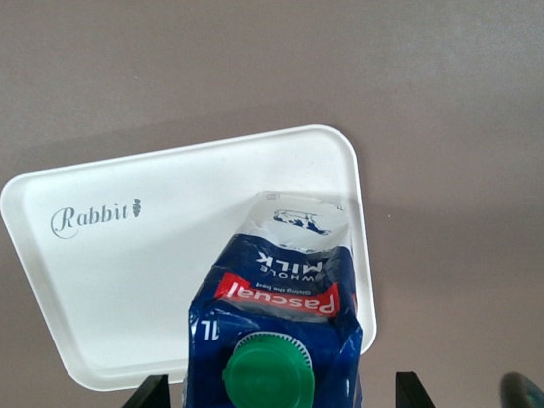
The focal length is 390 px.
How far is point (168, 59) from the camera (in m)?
0.296
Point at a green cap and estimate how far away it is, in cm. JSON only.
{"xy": [269, 377], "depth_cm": 14.0}
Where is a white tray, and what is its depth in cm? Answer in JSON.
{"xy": [114, 282], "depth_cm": 35.1}
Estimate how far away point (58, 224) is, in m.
0.334
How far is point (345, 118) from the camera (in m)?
0.309
